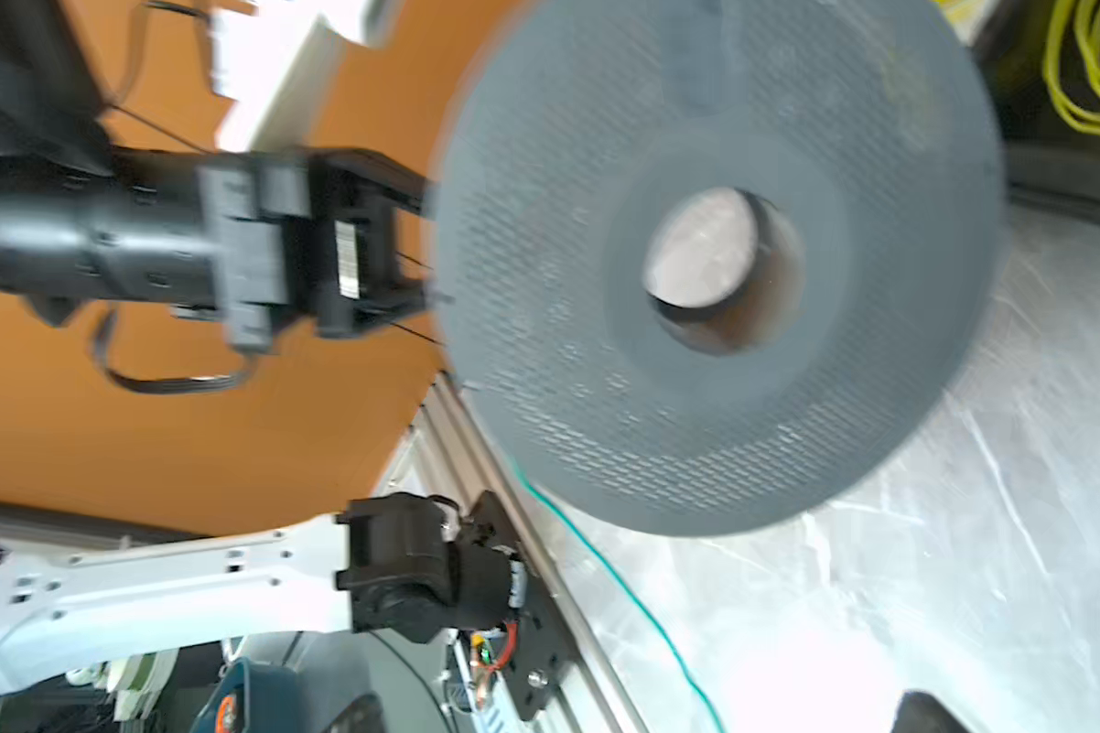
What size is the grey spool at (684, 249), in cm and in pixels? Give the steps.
Physical size ≈ 18.8 cm
Edges: (487, 429), (942, 17)
Apparent size = √((942 − 487)² + (429 − 17)²) = 614 px
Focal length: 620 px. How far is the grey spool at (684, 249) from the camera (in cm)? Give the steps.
Depth = focal length × physical size / apparent size = 620 × 18.8 / 614 = 19.0 cm
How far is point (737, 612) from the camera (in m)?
0.382
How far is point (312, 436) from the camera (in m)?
0.721
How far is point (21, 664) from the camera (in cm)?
35.0
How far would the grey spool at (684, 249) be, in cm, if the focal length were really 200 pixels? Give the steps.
Depth = focal length × physical size / apparent size = 200 × 18.8 / 614 = 6.1 cm
